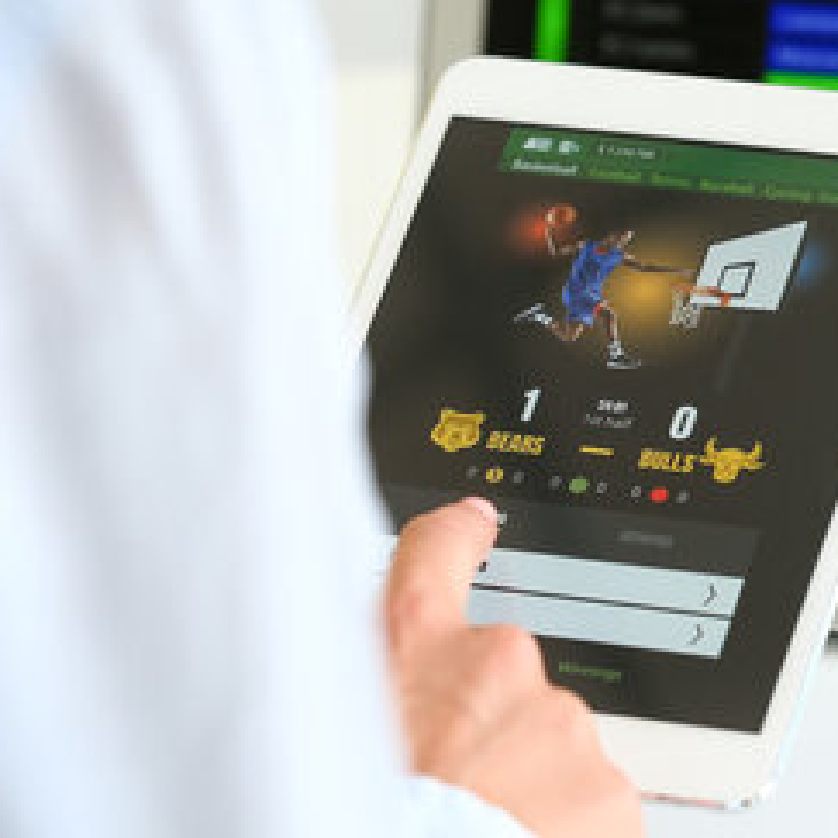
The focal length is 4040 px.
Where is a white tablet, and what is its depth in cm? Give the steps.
Position in the image: (660, 377)
Endpoints: (660, 81), (660, 791)
Span in the image = 791 - 81 = 710 px
Physical span ≈ 17.3 cm
Distance = focal length × physical span / span in the image = 4040 × 17.3 / 710 = 98.4 cm
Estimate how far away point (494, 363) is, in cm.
100.1
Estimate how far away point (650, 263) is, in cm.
99.9
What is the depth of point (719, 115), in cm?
102.5
